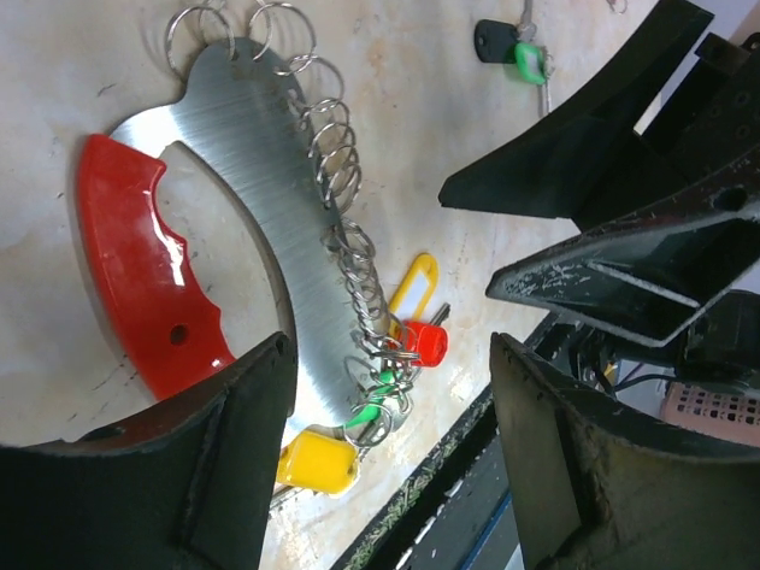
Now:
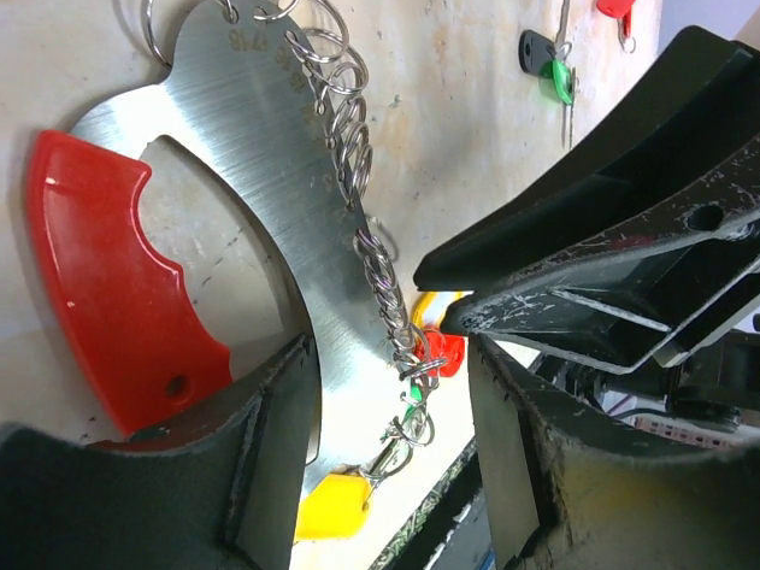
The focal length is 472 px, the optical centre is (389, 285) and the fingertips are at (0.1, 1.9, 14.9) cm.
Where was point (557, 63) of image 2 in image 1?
[520, 47]
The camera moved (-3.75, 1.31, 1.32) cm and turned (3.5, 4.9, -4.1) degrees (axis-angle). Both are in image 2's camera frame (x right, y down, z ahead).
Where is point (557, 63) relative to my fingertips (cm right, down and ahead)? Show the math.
In image 1: (520, 47)
Lens distortion: small
Without the rotation = (520, 47) rotated by (-3.5, -4.9, 4.1) degrees = (489, 95)
Parallax in x = 489 - 557 = -68 px
Pixels from centre = 489 - 389 = 100 px
Depth = (focal length * move right - pixels from centre * move ahead) / parallax = (472 * (-3.75) - 100 * 1.32) / (-68) = (-1770 - 132) / (-68) = -1902 / (-68) = 28.0 cm
Right of the camera ~ 10.0 cm
Down from the camera ~ -13.3 cm
Offset = (right, down, depth) - fingertips = (10.0, -13.3, 28.0) - (0.1, 1.9, 14.9) = (9.9, -15.2, 13.1) cm
Between the fingers? no
